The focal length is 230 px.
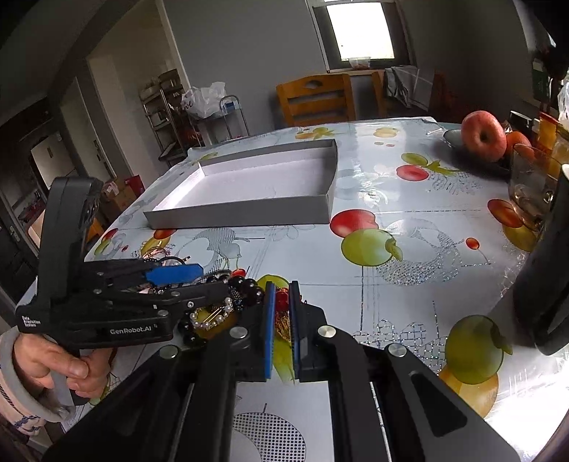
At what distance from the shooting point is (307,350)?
0.069 metres

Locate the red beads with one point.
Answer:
(280, 300)

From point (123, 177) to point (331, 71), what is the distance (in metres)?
2.343

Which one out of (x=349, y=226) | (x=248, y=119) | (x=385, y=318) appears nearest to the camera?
(x=385, y=318)

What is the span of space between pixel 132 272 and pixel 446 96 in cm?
130.3

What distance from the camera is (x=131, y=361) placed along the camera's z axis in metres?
0.151

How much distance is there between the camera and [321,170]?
344mm

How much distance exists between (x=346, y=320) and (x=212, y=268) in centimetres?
14.8

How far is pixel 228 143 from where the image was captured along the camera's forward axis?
25.43 inches

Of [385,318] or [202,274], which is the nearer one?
[385,318]

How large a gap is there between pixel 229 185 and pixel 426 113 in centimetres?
106.3

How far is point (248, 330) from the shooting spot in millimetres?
76

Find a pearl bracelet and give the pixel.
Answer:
[209, 318]

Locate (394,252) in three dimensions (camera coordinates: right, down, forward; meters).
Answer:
(0.101, 0.019, 0.188)

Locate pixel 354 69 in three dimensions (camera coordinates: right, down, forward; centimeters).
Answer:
(39.8, -90.9, 97.5)

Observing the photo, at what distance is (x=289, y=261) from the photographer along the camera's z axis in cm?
21.3

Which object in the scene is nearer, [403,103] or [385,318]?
[385,318]

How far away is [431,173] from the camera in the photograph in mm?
276

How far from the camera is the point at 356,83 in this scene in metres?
0.997
